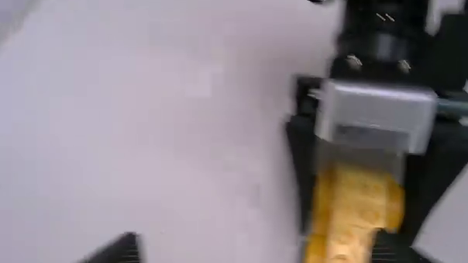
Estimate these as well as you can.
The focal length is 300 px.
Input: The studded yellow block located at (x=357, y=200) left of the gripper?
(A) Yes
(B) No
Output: B
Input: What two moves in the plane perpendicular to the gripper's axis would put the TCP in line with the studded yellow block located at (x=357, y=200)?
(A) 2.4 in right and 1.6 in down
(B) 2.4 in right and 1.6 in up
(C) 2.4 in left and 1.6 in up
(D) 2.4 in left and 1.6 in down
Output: A
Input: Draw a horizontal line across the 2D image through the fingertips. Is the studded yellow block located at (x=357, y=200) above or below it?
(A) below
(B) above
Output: B
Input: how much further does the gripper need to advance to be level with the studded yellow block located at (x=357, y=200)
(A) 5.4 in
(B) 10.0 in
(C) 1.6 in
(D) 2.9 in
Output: D
